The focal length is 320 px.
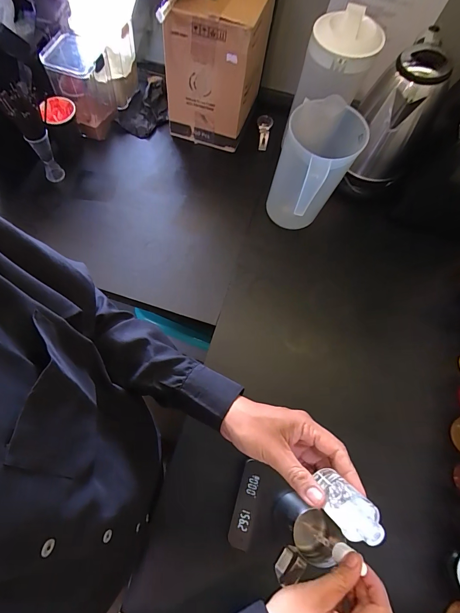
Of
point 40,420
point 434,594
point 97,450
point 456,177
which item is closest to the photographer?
point 40,420

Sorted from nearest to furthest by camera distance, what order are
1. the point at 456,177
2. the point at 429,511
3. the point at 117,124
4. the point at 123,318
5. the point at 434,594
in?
1. the point at 123,318
2. the point at 434,594
3. the point at 429,511
4. the point at 456,177
5. the point at 117,124

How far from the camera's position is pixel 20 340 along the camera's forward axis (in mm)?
210

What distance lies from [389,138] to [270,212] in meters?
0.259

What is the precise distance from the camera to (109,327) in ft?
1.222

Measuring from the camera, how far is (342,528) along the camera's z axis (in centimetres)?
27.8

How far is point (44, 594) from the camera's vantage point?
201mm

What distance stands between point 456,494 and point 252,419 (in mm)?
495

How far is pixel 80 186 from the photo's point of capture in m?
0.719

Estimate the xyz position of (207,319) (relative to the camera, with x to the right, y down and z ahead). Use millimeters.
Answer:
(-52, 28, 625)

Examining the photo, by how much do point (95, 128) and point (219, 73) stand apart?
309 mm

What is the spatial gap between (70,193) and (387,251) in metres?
0.756

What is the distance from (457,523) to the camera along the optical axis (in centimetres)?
56.7

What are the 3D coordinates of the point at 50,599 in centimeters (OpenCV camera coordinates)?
(-13.8, 22.5, 20.9)

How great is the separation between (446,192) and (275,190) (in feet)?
1.129

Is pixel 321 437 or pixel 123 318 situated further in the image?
pixel 123 318

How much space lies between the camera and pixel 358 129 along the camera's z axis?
2.036 feet

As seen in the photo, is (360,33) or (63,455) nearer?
(63,455)

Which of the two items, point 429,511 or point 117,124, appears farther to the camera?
point 117,124

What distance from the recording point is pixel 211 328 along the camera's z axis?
62.4 centimetres

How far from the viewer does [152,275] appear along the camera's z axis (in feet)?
2.122

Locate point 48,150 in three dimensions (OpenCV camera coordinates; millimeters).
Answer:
(-395, -331, 652)

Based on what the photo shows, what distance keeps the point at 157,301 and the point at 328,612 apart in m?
0.509
